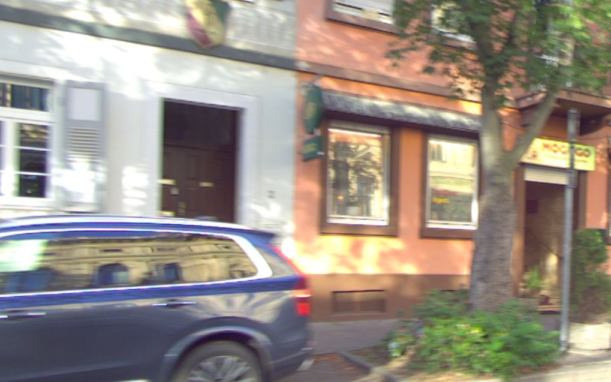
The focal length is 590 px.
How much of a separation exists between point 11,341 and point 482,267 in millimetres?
5046

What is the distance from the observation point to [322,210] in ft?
33.9

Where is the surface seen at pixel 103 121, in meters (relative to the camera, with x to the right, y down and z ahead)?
(-2.85, -0.94, 9.37)

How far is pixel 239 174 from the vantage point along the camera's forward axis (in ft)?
33.1

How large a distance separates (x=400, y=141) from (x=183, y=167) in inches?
161

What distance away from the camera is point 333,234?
10.4 meters

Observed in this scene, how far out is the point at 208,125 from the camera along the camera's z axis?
14736mm

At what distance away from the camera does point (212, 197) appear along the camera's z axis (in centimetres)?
1183

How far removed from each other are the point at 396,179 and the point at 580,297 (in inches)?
159

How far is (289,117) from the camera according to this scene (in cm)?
1027

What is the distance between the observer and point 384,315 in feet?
34.8

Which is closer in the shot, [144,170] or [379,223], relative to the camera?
[144,170]

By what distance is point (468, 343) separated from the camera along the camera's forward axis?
259 inches

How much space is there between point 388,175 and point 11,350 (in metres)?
7.32

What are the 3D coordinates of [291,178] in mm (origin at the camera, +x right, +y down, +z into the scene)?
(-205, -201, 10237)

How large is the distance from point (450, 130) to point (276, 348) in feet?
22.2

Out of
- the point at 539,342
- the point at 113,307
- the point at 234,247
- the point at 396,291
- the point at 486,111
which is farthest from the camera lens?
the point at 396,291

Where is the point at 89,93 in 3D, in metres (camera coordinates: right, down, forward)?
(-2.96, -1.28, 9.15)

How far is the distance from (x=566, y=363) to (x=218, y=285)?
4.60 meters

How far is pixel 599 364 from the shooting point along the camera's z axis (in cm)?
718

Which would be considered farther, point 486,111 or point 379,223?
point 379,223

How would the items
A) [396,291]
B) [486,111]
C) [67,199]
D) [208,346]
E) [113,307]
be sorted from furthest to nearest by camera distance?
[396,291] > [67,199] > [486,111] > [208,346] > [113,307]
